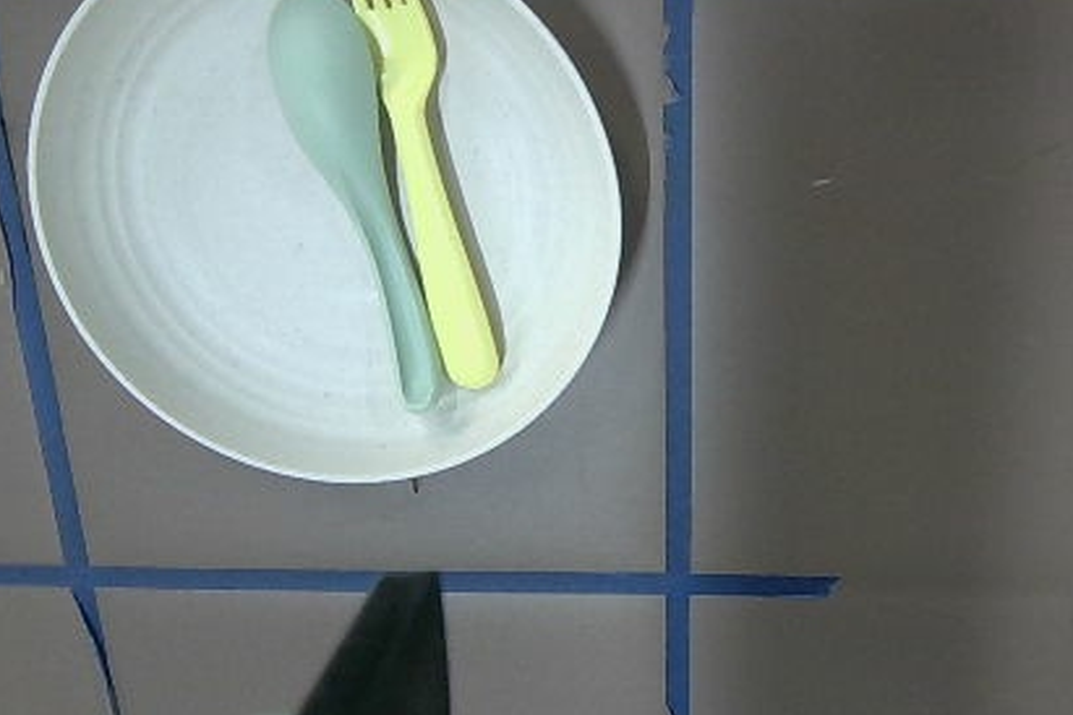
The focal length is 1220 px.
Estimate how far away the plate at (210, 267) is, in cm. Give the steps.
Real size ~ 19.6 cm
Edge pixels: (30, 194), (617, 194)
Apparent size = 617 - 30 = 587 px
Depth = focal length * real size / apparent size = 1220 * 19.6 / 587 = 40.7 cm
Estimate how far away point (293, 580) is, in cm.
48.8
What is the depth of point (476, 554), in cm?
48.2
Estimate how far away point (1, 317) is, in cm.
45.4
